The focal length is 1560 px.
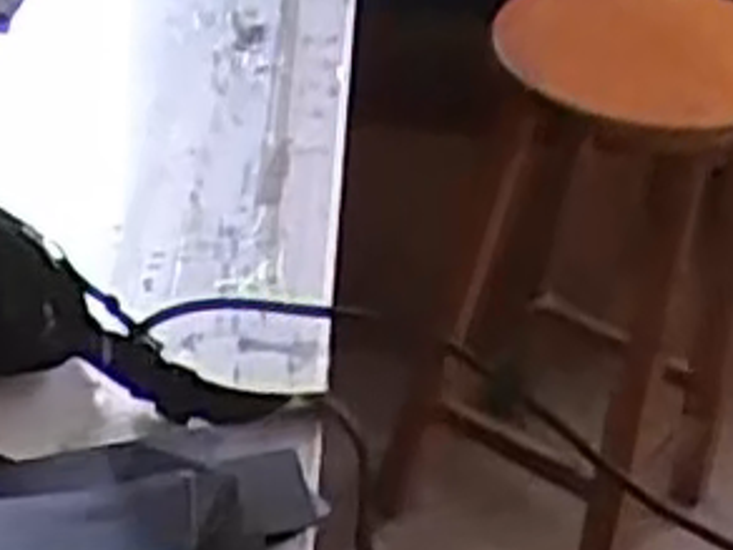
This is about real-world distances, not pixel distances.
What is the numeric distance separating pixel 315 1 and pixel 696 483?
913 millimetres

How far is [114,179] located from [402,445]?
0.649m

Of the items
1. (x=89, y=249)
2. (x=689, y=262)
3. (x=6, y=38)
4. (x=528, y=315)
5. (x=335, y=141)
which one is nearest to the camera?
(x=335, y=141)

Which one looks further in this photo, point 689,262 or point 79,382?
point 689,262

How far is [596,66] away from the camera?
1.412 metres

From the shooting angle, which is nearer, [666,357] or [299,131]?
[299,131]

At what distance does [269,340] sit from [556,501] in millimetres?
1112

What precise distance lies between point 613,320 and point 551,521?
0.265 metres

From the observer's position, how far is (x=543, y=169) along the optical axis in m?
1.635

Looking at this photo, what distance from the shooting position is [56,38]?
3.945 ft

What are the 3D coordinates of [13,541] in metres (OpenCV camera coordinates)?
(-0.152, 0.115, 0.661)

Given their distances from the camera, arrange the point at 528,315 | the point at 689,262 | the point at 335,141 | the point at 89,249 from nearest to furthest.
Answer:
1. the point at 335,141
2. the point at 89,249
3. the point at 689,262
4. the point at 528,315

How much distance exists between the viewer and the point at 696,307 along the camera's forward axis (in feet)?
5.168

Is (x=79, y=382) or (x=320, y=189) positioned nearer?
(x=79, y=382)

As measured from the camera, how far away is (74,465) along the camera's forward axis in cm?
71.1

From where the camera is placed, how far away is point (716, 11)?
4.872 feet

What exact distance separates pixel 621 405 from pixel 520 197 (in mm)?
236

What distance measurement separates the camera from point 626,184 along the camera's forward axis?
5.667ft

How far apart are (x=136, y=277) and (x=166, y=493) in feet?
0.760

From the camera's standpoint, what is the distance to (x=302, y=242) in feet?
3.056

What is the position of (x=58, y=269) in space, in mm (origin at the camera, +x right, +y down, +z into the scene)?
(-155, -3, 778)

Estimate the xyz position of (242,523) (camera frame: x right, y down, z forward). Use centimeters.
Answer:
(-5.6, 11.3, 70.5)

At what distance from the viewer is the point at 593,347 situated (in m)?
1.798
